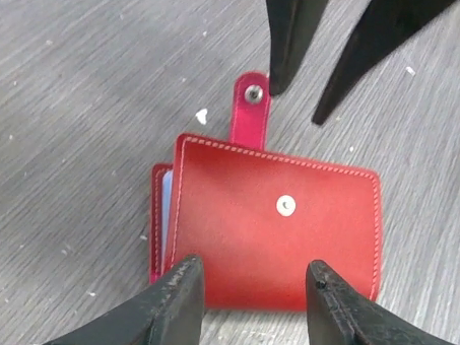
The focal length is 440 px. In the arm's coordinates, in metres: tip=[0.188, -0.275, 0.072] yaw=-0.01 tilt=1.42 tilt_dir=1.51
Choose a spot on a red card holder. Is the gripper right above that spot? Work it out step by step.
Red card holder: at (274, 211)
Where the gripper would land: (221, 307)
Offset right in the image ≈ 0.017 m
Offset up in the image ≈ 0.039 m
Image right, in the arm's axes = (cos(yaw), sin(yaw)) = (cos(-0.01), sin(-0.01)) = (1.000, -0.010)
Image up, in the arm's axes = (-sin(yaw), cos(yaw)) = (0.010, 1.000)
Move = offset right × image right + offset up × image up = 0.017 × (1.000, -0.010) + 0.039 × (0.010, 1.000) = (0.017, 0.039) m
Target = tip + move = (0.188, -0.275) + (0.017, 0.039) = (0.205, -0.236) m
Length of the move = √(0.017² + 0.039²) = 0.043 m
Lined up (within 0.02 m)? 0.043 ≥ 0.02, so no
